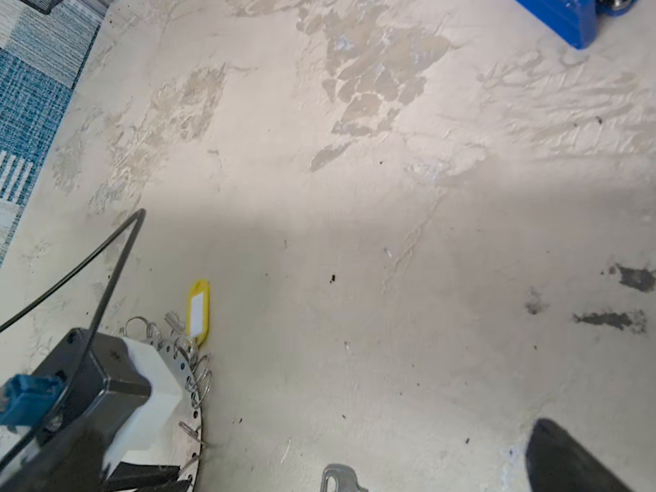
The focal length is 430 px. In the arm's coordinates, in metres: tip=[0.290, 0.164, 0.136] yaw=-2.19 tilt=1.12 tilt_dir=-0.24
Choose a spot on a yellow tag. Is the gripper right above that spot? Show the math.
Yellow tag: at (200, 296)
Spot straight below the gripper: (490, 453)
Gap right in the image ≈ -0.193 m
Gap up in the image ≈ 0.101 m
Image right, in the arm's axes = (cos(yaw), sin(yaw)) = (cos(-2.19), sin(-2.19)) = (-0.580, -0.814)
Image up, in the arm's axes = (-sin(yaw), cos(yaw)) = (0.814, -0.580)
Move = gap right × image right + gap up × image up = -0.193 × (-0.580, -0.814) + 0.101 × (0.814, -0.580) = (0.194, 0.099) m
Goal = tip + move = (0.290, 0.164) + (0.194, 0.099) = (0.484, 0.263) m
Length of the move = √(0.194² + 0.099²) = 0.218 m
Lined up (within 0.02 m)? 0.218 ≥ 0.02, so no
